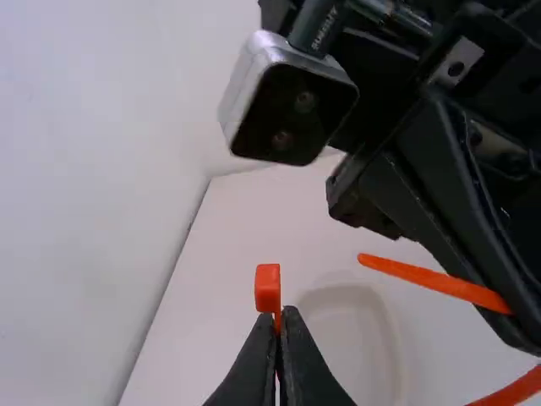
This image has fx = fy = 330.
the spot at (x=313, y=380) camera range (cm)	5.8
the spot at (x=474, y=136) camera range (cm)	12.2
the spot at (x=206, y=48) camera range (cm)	81.2
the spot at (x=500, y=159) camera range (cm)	12.5
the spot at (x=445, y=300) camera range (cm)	47.3
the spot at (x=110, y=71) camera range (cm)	62.4
